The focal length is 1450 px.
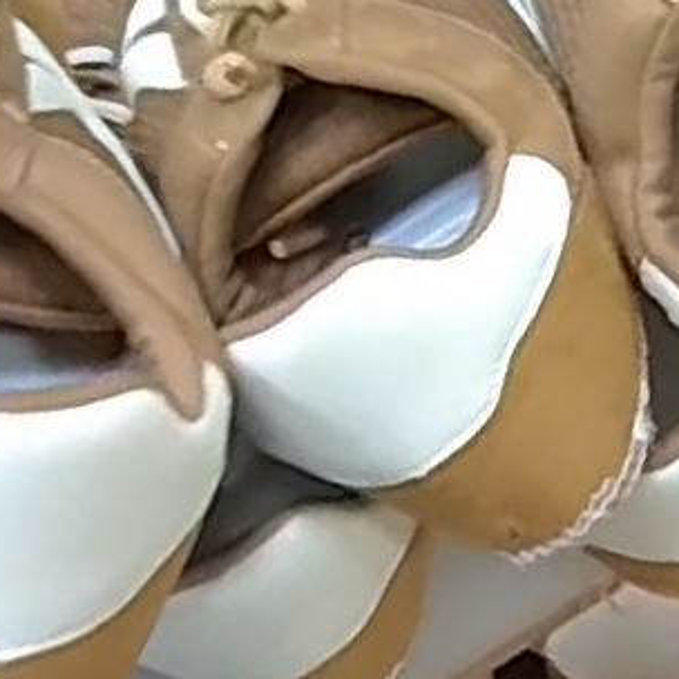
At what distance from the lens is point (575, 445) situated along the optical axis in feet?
0.925

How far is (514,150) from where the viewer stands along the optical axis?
0.910ft

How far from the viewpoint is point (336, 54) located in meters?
0.297

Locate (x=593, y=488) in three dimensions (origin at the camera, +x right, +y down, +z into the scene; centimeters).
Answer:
(5.0, 2.9, 28.8)

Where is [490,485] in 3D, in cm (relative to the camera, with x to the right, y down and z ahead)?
(2.9, 2.8, 28.2)

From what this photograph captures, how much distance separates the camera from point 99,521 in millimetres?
228

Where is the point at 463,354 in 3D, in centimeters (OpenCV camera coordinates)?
(2.3, 0.3, 26.6)

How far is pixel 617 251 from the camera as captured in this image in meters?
0.288

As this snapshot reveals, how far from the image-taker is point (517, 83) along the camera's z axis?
28.4 cm

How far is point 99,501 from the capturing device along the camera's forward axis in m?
0.226

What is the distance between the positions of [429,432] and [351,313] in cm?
2.9

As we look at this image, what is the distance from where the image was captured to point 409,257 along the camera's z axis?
263mm

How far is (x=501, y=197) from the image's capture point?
0.885ft
